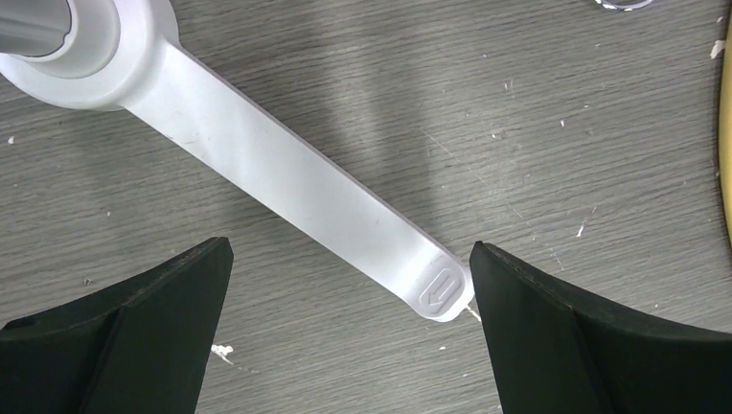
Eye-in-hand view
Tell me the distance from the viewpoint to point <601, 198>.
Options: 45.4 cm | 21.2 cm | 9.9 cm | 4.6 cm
21.2 cm
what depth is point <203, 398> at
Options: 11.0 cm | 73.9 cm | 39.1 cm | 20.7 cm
20.7 cm
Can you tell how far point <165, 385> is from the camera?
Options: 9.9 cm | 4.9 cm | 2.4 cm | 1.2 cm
9.9 cm
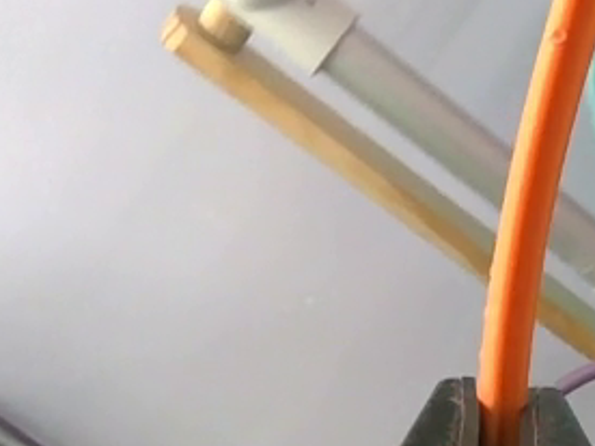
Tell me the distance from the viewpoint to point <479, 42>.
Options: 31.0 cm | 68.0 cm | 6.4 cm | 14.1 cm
68.0 cm
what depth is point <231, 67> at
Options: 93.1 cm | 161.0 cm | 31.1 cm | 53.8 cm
53.8 cm
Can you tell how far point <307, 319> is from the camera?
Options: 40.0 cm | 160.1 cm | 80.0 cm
80.0 cm
